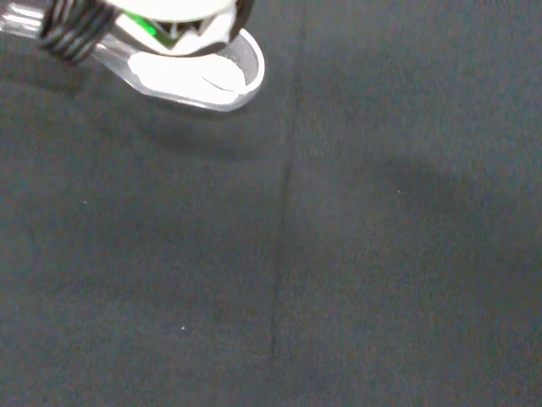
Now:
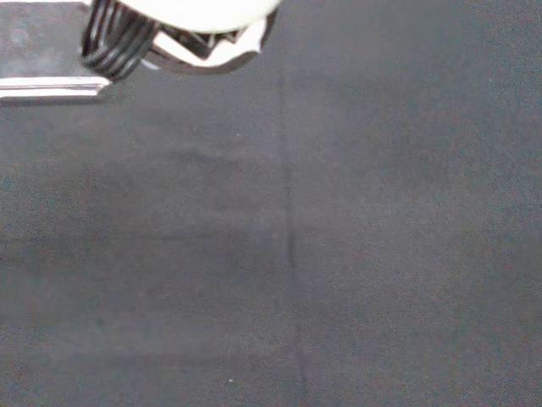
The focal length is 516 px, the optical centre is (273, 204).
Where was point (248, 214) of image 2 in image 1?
[237, 123]
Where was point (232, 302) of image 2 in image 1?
[200, 231]
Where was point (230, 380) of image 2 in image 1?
[183, 327]
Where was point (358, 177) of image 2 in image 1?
[382, 100]
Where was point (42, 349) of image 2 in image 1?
out of view
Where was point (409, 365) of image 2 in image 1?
[403, 341]
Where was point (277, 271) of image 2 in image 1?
[262, 202]
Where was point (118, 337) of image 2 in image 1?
[50, 252]
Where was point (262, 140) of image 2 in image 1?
[269, 31]
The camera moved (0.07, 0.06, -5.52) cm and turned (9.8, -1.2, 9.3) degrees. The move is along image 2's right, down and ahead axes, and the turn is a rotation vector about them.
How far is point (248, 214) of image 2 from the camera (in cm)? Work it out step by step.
In image 1: (237, 123)
Lens distortion: small
With the camera's turn undone = (237, 123) rotated by (-9.8, 1.2, -9.3) degrees = (243, 217)
Parallax in x = 243 - 248 = -5 px, too small to triangulate
Estimated depth: about 27.6 cm
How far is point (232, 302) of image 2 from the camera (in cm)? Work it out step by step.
In image 1: (200, 231)
Lens distortion: small
With the camera's turn undone = (200, 231) rotated by (-9.8, 1.2, -9.3) degrees = (222, 332)
Parallax in y = 332 - 302 = 30 px
Pixels from centre = 332 - 204 = 128 px
Depth = (focal length * move down - pixels from centre * move ahead) / parallax = (516 * 0.06 - 128 * (-5.52)) / 30 = (30.96 - (-706.56)) / 30 = 737.52 / 30 = 24.6 cm
